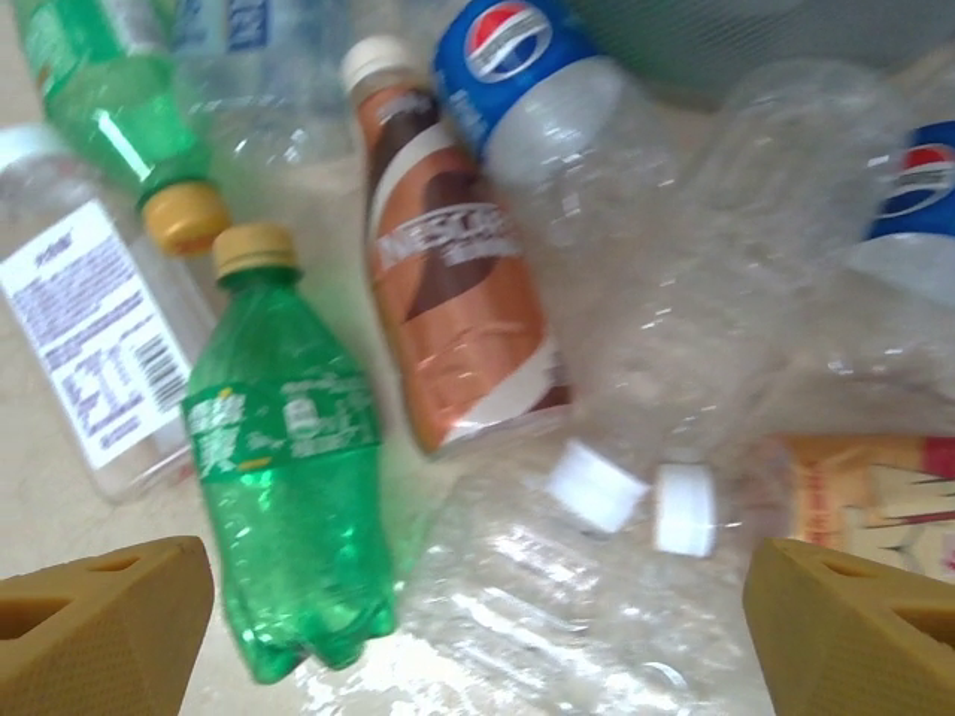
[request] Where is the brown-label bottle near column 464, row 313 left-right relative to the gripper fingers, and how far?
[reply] 0.5 centimetres left
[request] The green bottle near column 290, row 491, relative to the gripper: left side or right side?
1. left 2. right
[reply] 1
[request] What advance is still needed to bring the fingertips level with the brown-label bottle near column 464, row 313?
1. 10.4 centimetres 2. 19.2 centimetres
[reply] 1
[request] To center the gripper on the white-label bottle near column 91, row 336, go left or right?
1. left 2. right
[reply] 1
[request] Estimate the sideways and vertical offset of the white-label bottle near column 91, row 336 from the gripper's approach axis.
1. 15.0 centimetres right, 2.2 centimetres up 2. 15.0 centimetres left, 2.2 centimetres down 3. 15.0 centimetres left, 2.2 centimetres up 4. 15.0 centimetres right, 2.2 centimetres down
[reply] 2
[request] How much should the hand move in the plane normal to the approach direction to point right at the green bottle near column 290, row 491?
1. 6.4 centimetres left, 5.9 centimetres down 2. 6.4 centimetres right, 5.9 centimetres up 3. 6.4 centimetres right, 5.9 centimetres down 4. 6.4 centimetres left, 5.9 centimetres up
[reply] 1
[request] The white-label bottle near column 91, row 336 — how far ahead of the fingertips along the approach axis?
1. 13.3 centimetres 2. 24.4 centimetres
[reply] 1
